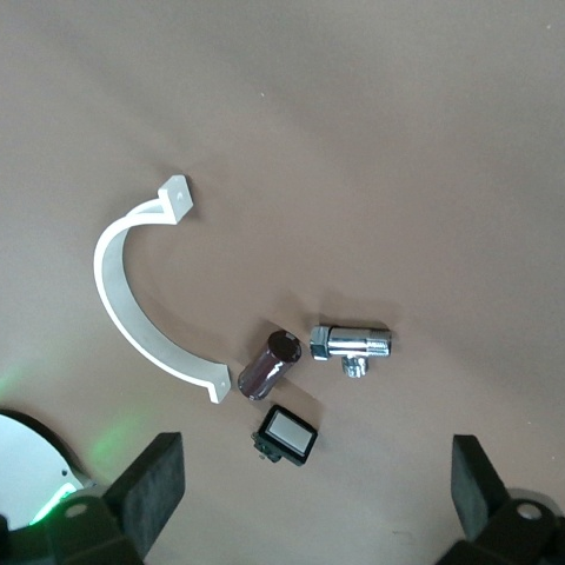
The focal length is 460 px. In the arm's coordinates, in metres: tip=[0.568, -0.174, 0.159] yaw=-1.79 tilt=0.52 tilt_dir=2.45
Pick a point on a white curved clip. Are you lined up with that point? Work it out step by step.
White curved clip: at (173, 203)
Going straight down, the gripper lands at: (392, 254)
Error right in the image ≈ -0.142 m
Error up in the image ≈ 0.032 m
Image right, in the arm's axes = (cos(yaw), sin(yaw)) = (cos(-1.79), sin(-1.79)) = (-0.217, -0.976)
Image up, in the arm's axes = (-sin(yaw), cos(yaw)) = (0.976, -0.217)
Move = error right * image right + error up * image up = -0.142 * (-0.217, -0.976) + 0.032 * (0.976, -0.217) = (0.062, 0.132) m
Target = tip + move = (0.568, -0.174) + (0.062, 0.132) = (0.630, -0.042) m
Distance to move = sqrt(0.062^2 + 0.132^2) = 0.146 m
Lined up (within 0.02 m)? 0.146 >= 0.02, so no
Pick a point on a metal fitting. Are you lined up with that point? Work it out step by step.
Metal fitting: at (354, 344)
Going straight down, the gripper lands at: (392, 254)
Error right in the image ≈ -0.022 m
Error up in the image ≈ -0.066 m
Image right, in the arm's axes = (cos(yaw), sin(yaw)) = (cos(-1.79), sin(-1.79)) = (-0.217, -0.976)
Image up, in the arm's axes = (-sin(yaw), cos(yaw)) = (0.976, -0.217)
Move = error right * image right + error up * image up = -0.022 * (-0.217, -0.976) + (-0.066) * (0.976, -0.217) = (-0.060, 0.036) m
Target = tip + move = (0.568, -0.174) + (-0.060, 0.036) = (0.508, -0.138) m
Distance to move = sqrt((-0.060)^2 + 0.036^2) = 0.070 m
Lined up (within 0.02 m)? 0.070 >= 0.02, so no
